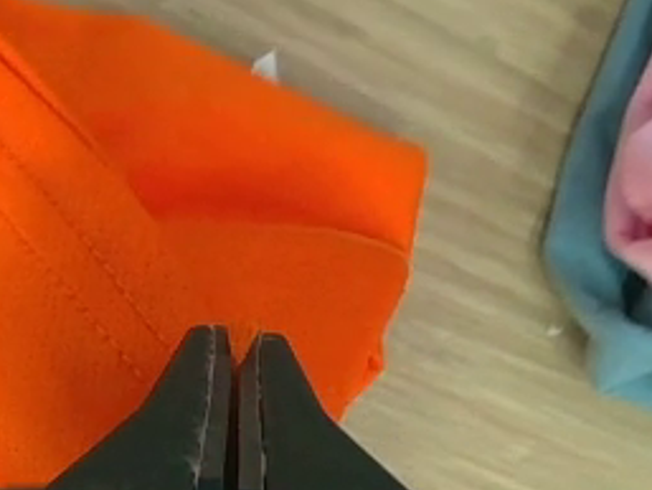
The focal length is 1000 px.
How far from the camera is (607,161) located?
0.977ft

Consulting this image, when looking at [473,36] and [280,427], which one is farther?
[473,36]

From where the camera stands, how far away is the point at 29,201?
166 millimetres

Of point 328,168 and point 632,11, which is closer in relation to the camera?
point 328,168

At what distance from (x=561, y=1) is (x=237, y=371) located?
0.714 feet

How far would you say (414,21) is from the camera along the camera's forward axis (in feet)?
0.96

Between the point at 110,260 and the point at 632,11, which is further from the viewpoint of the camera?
the point at 632,11

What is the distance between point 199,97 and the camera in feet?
0.86

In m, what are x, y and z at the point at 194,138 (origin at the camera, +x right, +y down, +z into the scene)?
(-0.035, -0.028, 0.262)

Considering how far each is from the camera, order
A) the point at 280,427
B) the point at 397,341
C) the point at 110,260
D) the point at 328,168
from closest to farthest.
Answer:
the point at 280,427 → the point at 110,260 → the point at 328,168 → the point at 397,341

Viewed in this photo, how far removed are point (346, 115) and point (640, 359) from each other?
107 millimetres

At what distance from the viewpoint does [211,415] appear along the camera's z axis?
0.11 m

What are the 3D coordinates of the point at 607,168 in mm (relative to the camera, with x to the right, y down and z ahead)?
(82, -22, 297)

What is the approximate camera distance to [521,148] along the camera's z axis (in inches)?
11.99

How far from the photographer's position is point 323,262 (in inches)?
10.75

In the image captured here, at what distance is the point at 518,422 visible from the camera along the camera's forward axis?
30.8 centimetres

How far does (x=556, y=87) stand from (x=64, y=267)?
0.19 m

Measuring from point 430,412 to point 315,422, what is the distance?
197mm

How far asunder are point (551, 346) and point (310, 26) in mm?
122

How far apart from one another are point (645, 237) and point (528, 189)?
0.05 metres

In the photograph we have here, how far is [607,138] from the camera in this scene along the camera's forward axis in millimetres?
299

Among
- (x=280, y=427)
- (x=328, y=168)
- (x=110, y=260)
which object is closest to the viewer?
(x=280, y=427)

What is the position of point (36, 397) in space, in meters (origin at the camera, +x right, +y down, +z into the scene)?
(-0.051, 0.027, 0.172)
